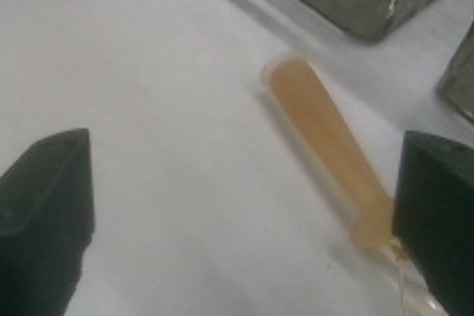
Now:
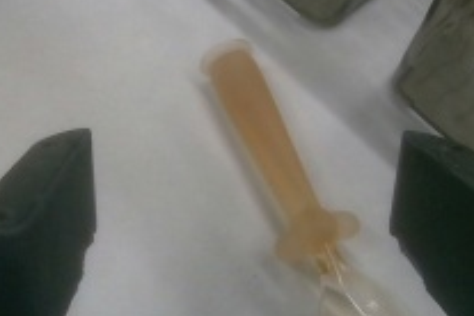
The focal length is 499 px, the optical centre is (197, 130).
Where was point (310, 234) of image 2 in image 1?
[382, 222]
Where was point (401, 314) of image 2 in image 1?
out of view
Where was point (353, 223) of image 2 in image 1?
hidden
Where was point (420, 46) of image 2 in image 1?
[466, 54]
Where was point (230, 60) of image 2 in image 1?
[289, 69]
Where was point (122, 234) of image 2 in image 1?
[195, 229]
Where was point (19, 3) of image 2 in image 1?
[81, 24]
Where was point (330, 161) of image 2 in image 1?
[387, 162]
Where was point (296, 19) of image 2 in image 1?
[341, 38]
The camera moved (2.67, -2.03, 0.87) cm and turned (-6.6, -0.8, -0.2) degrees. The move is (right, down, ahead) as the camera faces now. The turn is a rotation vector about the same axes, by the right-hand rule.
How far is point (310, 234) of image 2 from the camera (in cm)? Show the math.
Match in image 1: (382, 222)
Lens distortion: small
Without the rotation = (382, 222) rotated by (6.6, 0.8, 0.2) degrees = (387, 165)
Parallax in x = 387 − 310 = 77 px
Pixels from centre = 387 − 197 = 190 px
Depth = (focal length × move right − pixels from centre × move ahead) / parallax = (499 × 2.67 − 190 × 0.87) / 77 = (1332.33 − 165.3) / 77 = 1167.03 / 77 = 15.2 cm
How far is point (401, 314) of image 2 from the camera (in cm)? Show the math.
Match in image 1: out of view, so can't triangulate
Depth ≈ 15.3 cm
